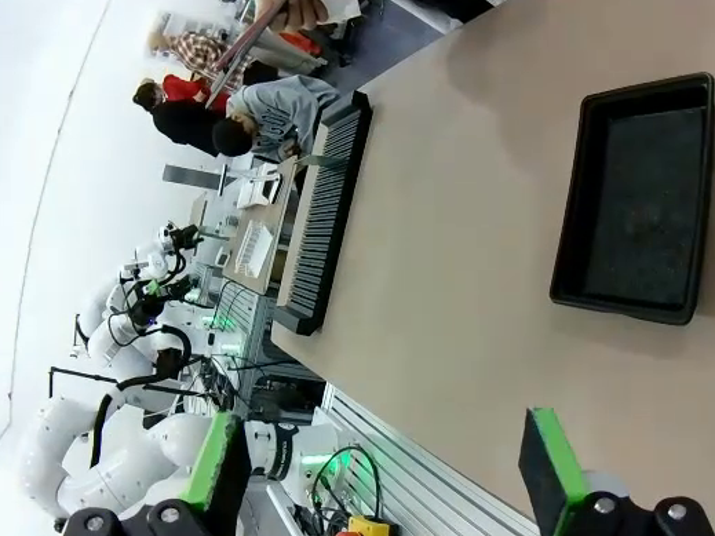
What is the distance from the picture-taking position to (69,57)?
176.25 inches

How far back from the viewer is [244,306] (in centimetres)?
228.0

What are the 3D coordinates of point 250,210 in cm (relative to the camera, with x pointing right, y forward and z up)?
(-56.2, 253.6, 30.3)

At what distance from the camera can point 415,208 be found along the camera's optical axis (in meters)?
0.71

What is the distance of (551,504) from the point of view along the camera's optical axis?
130 mm

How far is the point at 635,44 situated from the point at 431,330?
0.40 metres

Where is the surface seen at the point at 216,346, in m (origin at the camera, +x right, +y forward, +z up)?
(-0.622, 2.109, -0.344)

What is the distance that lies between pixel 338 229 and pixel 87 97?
199.99 inches

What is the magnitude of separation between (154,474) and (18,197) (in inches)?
195.06

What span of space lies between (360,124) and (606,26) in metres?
0.56

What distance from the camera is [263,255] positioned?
6.877ft

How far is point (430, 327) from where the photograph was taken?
60.3 cm

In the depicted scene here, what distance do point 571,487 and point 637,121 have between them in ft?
1.16

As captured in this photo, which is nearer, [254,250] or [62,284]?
[254,250]

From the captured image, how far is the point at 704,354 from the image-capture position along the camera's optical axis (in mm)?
280

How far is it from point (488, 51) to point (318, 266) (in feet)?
1.67

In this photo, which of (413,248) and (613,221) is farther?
(413,248)

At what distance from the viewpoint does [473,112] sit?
0.62 metres

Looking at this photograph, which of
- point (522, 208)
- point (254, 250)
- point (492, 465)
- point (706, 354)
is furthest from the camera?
point (254, 250)

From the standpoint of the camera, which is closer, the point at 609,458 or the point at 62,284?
the point at 609,458

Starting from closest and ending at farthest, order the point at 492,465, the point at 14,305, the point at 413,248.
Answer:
1. the point at 492,465
2. the point at 413,248
3. the point at 14,305

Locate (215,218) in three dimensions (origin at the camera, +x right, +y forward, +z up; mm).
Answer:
(-1084, 3669, 382)

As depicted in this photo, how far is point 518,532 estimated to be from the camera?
57.6 centimetres
